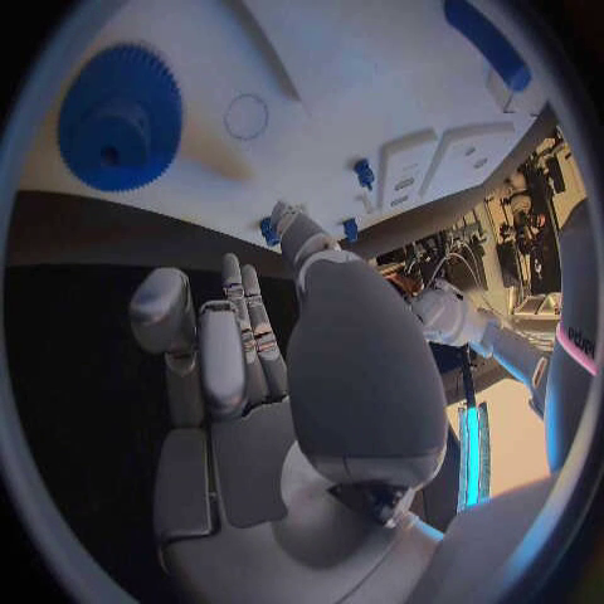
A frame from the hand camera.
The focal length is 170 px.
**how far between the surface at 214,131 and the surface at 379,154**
129mm or so.

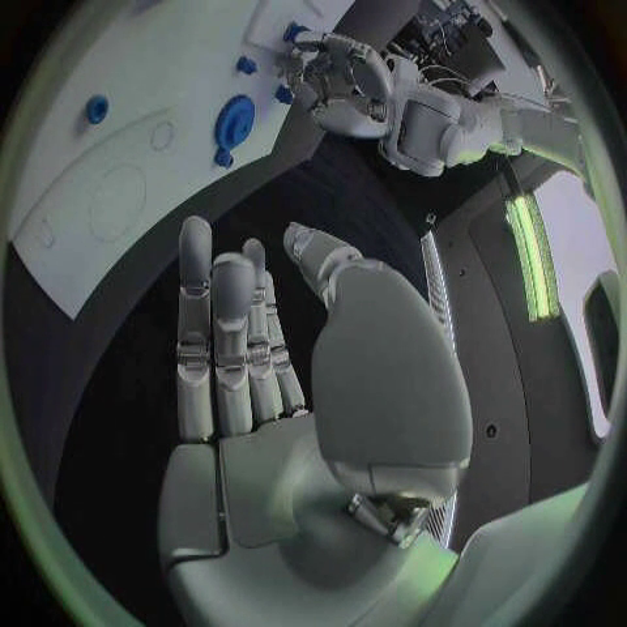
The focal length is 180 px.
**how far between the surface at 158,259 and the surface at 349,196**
1259mm or so.

